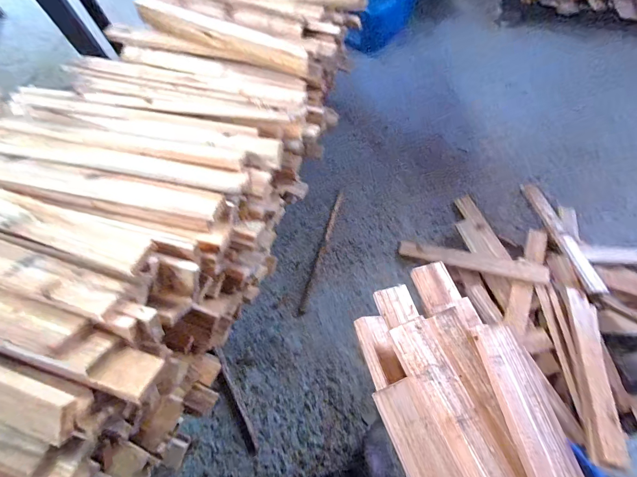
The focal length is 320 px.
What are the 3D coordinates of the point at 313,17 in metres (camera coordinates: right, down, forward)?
(-0.013, -0.638, 0.922)

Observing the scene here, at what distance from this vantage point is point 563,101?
179.1 cm

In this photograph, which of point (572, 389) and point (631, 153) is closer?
point (572, 389)

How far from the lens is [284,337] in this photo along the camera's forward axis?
3.645 feet

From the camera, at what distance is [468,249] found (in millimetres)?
1186

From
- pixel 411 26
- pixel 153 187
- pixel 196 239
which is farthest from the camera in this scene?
pixel 411 26

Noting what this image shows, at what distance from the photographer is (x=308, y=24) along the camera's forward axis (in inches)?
33.79

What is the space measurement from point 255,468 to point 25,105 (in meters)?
1.088

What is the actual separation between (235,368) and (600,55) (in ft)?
7.450

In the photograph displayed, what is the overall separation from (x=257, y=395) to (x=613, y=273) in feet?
4.239

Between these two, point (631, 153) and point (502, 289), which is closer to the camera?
point (502, 289)

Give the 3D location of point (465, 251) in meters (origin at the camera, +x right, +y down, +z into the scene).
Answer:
(0.545, 0.049, 1.185)

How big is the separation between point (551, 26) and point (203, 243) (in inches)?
80.22

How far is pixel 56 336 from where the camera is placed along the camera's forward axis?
377mm

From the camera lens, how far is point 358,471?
0.948 metres

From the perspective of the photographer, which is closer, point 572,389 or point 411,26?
point 572,389

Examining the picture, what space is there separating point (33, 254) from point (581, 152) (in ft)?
6.186

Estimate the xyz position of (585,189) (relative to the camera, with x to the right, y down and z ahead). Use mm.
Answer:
(1145, -212, 1371)

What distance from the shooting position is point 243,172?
58.5 cm

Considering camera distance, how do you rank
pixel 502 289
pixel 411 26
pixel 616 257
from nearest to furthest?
1. pixel 502 289
2. pixel 616 257
3. pixel 411 26

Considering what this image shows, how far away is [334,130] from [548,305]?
1037mm

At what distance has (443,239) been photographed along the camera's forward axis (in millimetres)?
1247

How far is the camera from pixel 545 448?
1.095 ft
